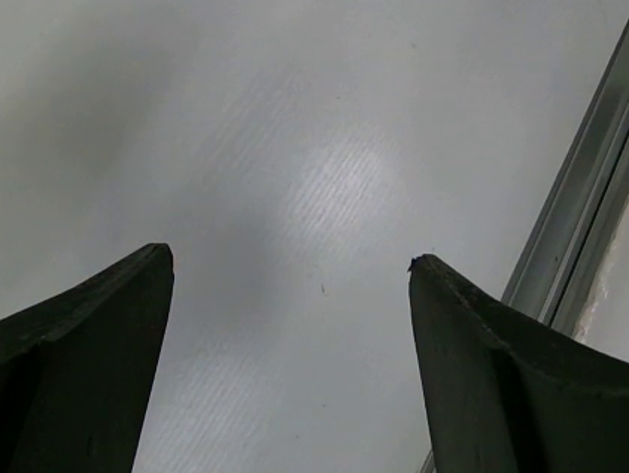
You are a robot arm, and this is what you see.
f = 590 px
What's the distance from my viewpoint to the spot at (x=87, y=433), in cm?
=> 9.9 cm
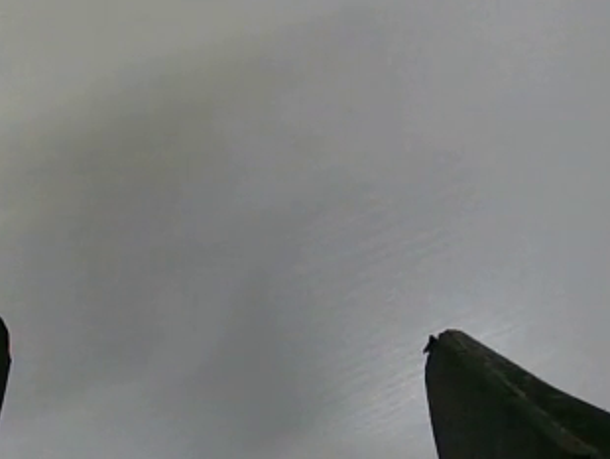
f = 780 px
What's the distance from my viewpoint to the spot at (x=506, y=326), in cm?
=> 33.0 cm
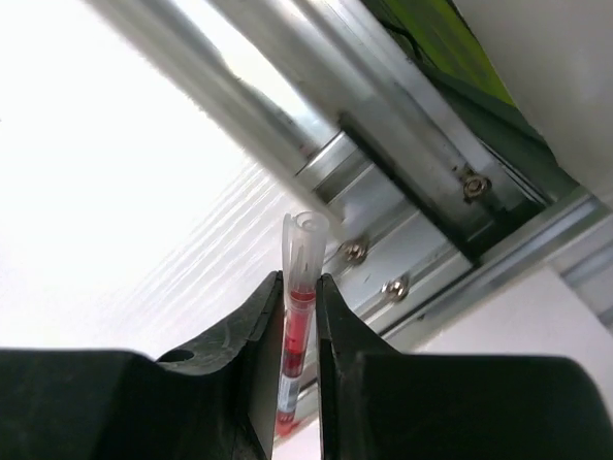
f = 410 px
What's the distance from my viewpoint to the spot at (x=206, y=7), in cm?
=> 14.3 cm
